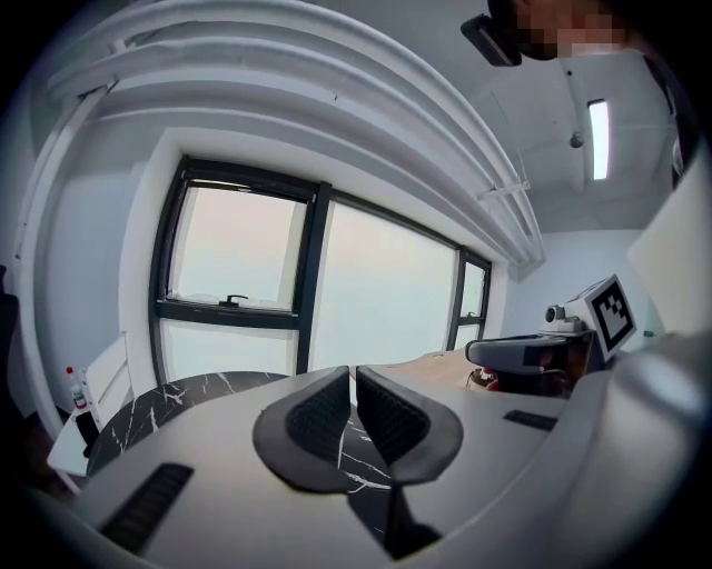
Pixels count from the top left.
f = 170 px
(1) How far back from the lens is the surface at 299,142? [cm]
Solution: roughly 65.7 centimeters
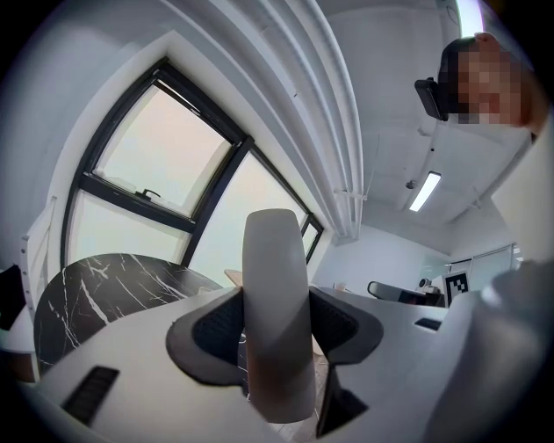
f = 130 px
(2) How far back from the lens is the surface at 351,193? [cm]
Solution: roughly 146.5 centimeters
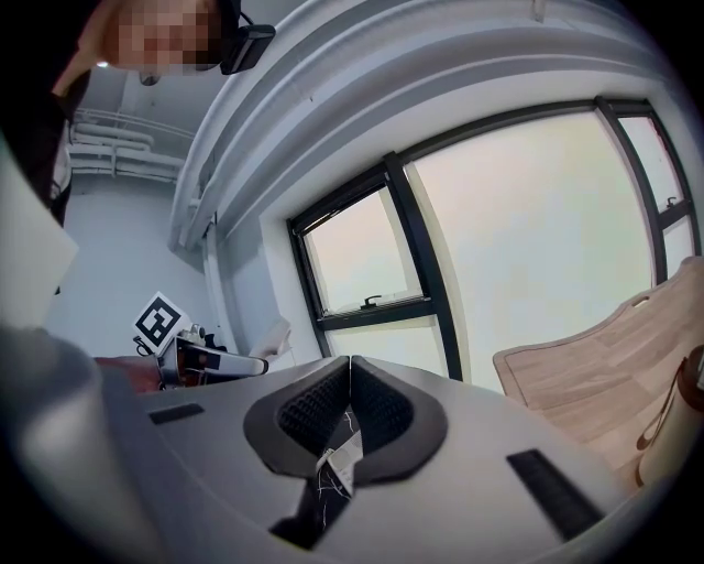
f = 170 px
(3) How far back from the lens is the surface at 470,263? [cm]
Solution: roughly 77.8 centimeters
